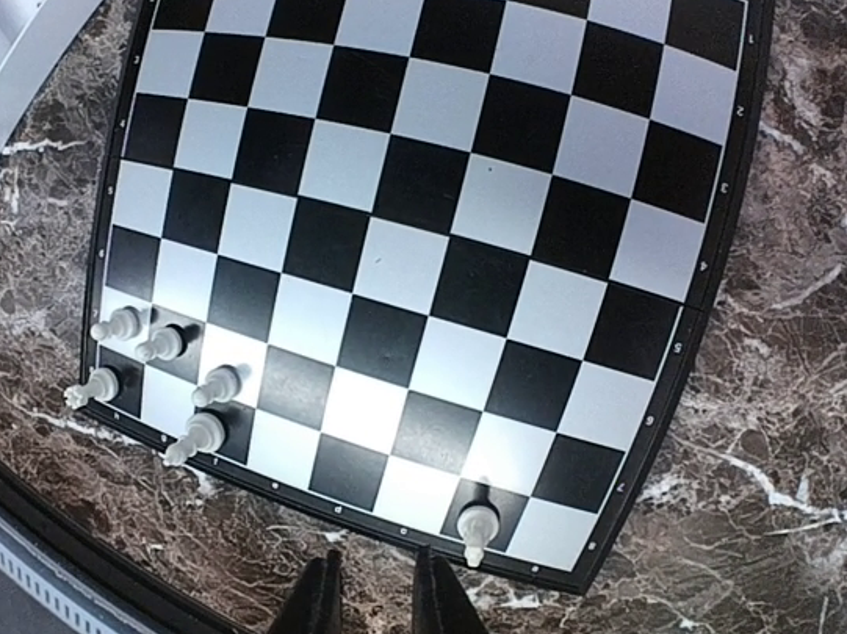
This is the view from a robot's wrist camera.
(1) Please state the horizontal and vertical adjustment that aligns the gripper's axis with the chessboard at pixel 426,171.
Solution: It's 1.8 cm right and 4.8 cm up in the gripper's frame.
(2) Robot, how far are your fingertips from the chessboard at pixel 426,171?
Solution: Something like 14.8 cm.
